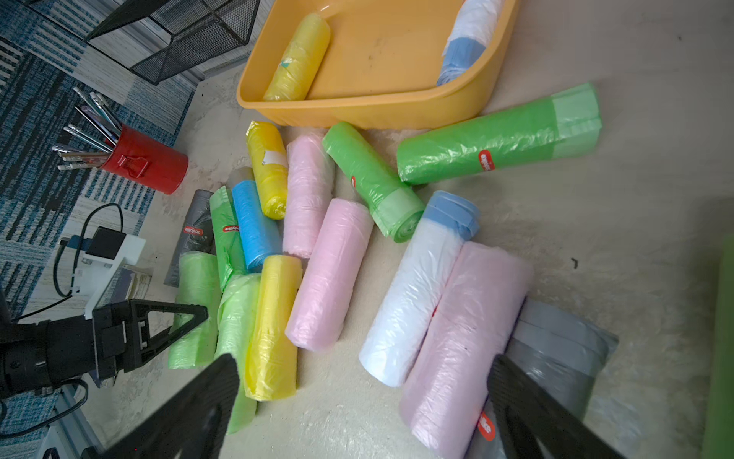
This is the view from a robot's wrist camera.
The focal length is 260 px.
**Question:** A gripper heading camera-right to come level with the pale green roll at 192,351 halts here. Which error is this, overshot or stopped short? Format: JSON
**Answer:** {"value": "overshot"}

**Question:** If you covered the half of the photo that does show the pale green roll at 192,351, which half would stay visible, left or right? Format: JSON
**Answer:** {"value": "right"}

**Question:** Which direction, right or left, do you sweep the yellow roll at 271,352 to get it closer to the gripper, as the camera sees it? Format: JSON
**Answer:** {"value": "right"}

